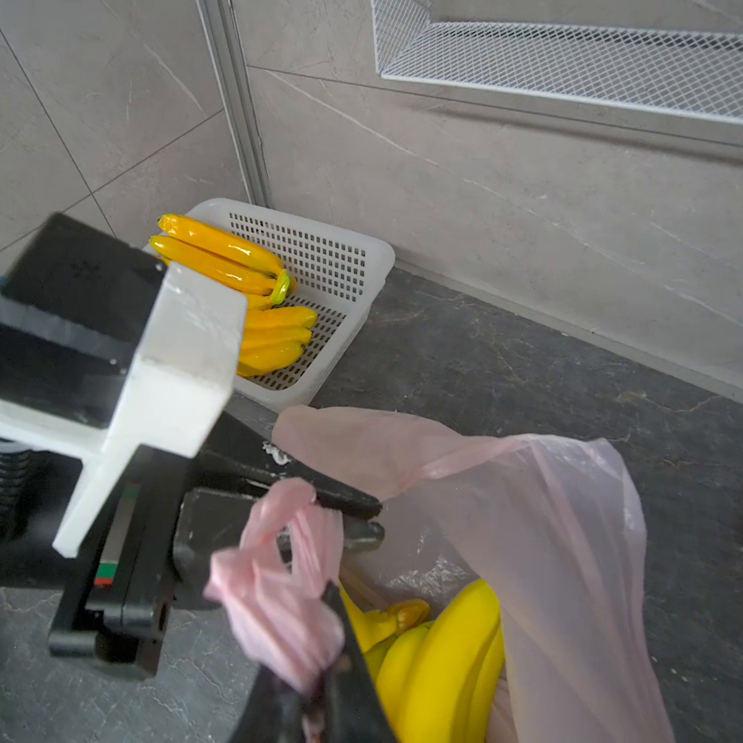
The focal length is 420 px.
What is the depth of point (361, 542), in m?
0.161
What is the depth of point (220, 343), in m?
0.089
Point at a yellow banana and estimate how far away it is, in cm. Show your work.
Position in the image: (234, 249)
Opposite edges: (160, 218), (283, 268)
Apparent size = sqrt((283 - 160)^2 + (268 - 218)^2) = 133 px
True size: about 18.0 cm
Distance from the camera = focal length * true size / apparent size = 420 * 18.0 / 133 = 56.8 cm
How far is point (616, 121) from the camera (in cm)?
40.4
